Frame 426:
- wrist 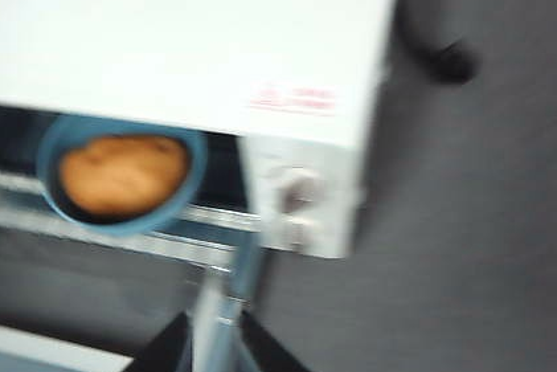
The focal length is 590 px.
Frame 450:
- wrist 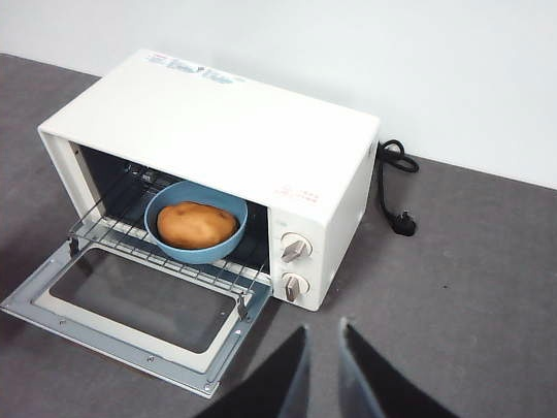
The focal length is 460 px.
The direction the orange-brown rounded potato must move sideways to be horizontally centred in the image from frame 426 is right.
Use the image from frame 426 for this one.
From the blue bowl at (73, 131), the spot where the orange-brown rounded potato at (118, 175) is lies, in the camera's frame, 3.6 centimeters to the right, 3.3 centimeters down and 2.1 centimeters back.
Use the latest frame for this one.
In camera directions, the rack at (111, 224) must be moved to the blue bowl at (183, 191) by 12.3 centimeters to the right, 3.7 centimeters up and 7.7 centimeters back.
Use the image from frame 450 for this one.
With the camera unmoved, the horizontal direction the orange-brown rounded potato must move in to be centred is right.
